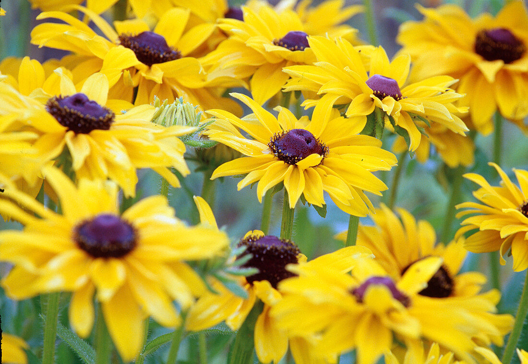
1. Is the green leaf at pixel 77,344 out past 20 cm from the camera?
Yes.
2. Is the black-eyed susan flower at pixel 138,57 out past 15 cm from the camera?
Yes.
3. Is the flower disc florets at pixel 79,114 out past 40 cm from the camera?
No.
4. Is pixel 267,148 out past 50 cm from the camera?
No.
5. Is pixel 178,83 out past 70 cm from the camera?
No.
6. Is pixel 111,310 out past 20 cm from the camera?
Yes.
